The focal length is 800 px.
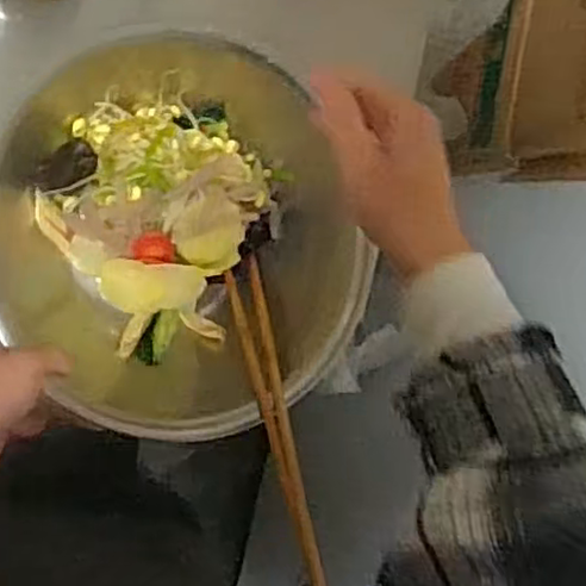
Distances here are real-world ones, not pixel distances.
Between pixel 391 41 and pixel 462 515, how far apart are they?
464 mm

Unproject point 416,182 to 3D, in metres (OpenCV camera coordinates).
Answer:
(0.062, -0.058, 0.431)

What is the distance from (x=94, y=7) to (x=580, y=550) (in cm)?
53.0

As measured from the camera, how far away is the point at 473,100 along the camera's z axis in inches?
33.72

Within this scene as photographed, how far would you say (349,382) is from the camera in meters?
0.844

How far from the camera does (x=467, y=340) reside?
0.407m

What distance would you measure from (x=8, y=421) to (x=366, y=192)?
0.252 metres

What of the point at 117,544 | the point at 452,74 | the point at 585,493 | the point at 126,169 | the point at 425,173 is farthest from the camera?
the point at 452,74

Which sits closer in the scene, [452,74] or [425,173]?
[425,173]

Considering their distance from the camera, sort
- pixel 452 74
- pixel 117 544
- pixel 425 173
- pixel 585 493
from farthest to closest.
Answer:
pixel 452 74 → pixel 117 544 → pixel 425 173 → pixel 585 493

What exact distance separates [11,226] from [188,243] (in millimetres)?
132

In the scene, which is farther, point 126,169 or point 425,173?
point 126,169

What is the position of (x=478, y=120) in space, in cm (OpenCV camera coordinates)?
(18.1, -17.4, 84.6)

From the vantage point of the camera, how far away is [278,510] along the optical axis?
1.238m

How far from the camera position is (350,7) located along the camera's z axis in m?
0.741

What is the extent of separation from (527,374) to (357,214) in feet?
0.398

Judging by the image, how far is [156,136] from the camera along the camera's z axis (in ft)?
1.881

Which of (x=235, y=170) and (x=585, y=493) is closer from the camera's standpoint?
(x=585, y=493)

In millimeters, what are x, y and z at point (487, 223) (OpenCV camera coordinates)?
(185, -69, 824)

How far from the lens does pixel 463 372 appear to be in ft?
1.340

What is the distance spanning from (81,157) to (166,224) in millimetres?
78

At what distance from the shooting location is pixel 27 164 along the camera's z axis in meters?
0.569

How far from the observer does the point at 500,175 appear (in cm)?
81.0
